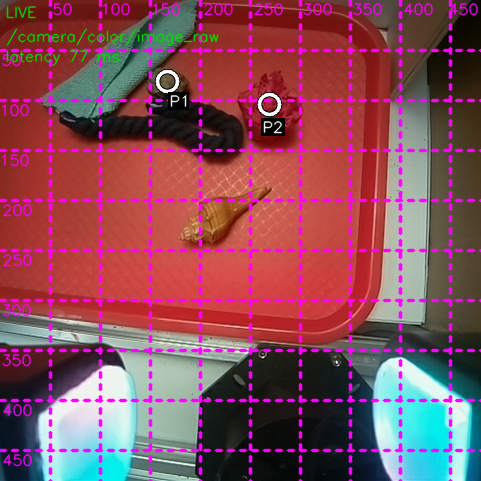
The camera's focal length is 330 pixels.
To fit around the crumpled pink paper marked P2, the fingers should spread 4.5 centimetres.
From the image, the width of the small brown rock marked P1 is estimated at 3.3 centimetres.
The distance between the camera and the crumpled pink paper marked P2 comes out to 25.9 centimetres.
